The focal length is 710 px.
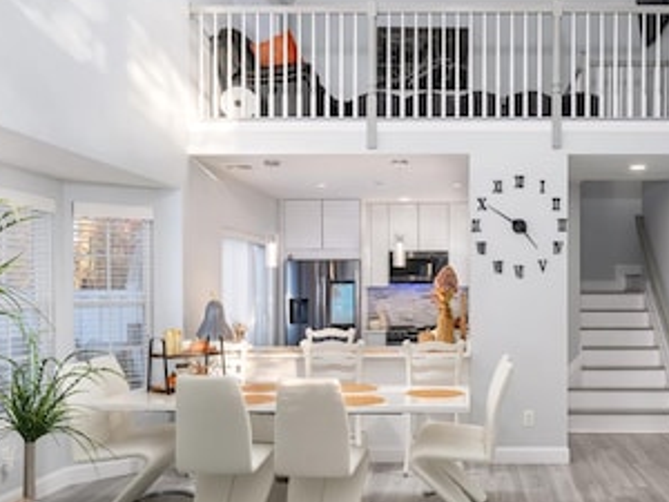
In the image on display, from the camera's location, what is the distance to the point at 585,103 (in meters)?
5.98

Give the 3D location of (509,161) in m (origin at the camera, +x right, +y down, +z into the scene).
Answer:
(1.47, -0.74, 5.82)

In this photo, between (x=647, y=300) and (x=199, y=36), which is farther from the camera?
(x=647, y=300)

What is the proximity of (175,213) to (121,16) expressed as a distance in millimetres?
1555

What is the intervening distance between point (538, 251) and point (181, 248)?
2888mm

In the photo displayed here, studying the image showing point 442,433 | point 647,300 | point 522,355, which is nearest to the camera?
point 442,433

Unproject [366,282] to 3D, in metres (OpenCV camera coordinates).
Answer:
(0.44, 0.40, 8.94)

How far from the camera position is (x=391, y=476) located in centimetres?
543

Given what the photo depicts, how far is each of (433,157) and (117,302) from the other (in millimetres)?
2785

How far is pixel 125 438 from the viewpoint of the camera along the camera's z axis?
4.77 m

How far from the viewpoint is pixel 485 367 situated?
5739mm

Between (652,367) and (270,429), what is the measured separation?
14.3ft

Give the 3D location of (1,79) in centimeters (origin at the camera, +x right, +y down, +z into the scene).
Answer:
(-155, -81, 383)

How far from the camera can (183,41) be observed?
20.2ft

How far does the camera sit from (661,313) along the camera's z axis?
7.44 metres

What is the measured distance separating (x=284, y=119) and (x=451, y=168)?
1.64 meters

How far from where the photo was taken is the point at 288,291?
914cm

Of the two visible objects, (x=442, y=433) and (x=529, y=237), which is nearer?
(x=442, y=433)

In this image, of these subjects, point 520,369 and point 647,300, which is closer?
point 520,369

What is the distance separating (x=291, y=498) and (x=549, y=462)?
2508 millimetres

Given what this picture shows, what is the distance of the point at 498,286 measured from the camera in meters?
5.74

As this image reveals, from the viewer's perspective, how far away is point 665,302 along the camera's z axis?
7.32m

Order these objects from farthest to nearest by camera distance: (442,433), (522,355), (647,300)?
1. (647,300)
2. (522,355)
3. (442,433)
